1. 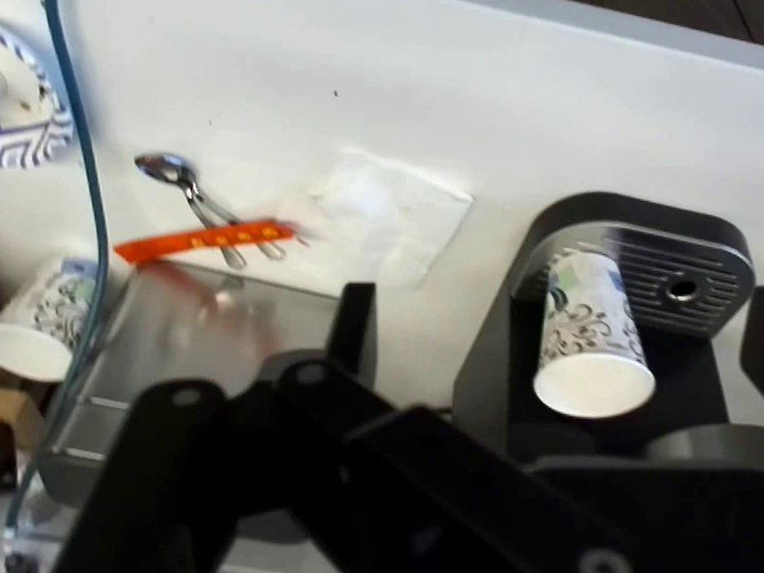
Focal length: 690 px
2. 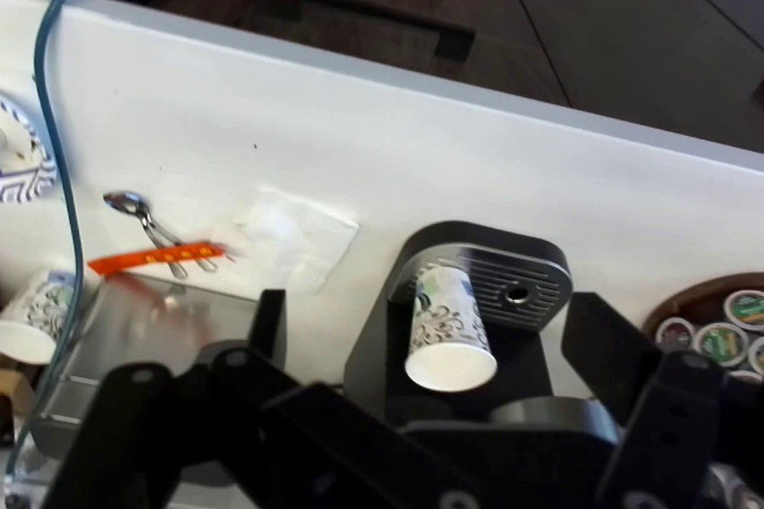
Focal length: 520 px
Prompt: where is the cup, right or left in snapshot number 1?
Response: Left

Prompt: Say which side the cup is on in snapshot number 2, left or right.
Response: Left

